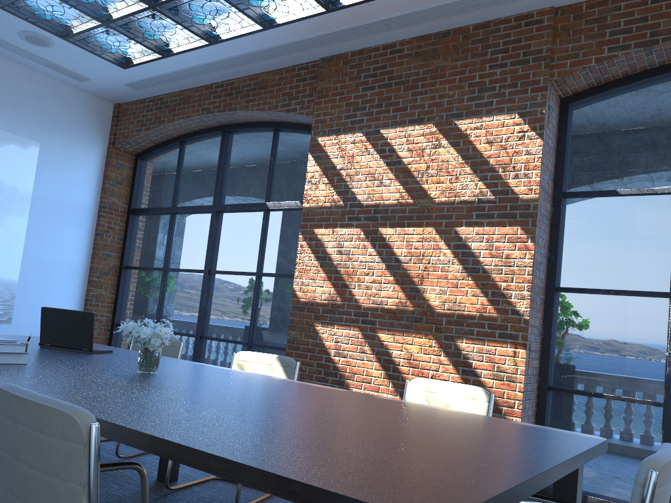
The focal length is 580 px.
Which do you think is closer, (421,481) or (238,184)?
(421,481)

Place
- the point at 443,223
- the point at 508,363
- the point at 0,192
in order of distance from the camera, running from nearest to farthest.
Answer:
the point at 508,363 < the point at 443,223 < the point at 0,192

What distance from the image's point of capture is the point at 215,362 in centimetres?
715

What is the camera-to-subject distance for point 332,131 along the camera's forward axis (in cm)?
597

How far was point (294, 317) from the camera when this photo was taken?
592 cm

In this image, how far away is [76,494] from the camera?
132cm

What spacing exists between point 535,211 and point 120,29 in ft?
15.1

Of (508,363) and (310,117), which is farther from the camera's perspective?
(310,117)

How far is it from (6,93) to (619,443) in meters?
7.65

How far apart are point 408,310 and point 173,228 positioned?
4095 millimetres

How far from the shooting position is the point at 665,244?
14.8ft

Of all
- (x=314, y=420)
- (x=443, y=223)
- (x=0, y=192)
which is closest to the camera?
(x=314, y=420)

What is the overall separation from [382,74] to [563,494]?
4367mm

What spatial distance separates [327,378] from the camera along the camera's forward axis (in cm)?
559

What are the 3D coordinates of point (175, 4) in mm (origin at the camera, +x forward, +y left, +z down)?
(5466, 1502, -2547)

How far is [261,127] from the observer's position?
7129 millimetres

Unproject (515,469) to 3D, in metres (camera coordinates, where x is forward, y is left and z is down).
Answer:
(1.72, -0.53, 0.58)

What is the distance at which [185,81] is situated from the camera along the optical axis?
725 cm

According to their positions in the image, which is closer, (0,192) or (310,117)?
(310,117)

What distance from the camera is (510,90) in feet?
16.1

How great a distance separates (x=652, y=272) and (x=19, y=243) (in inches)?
278

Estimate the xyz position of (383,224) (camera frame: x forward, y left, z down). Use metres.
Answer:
(5.47, -0.45, -0.47)

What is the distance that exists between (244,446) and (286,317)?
4.98 m
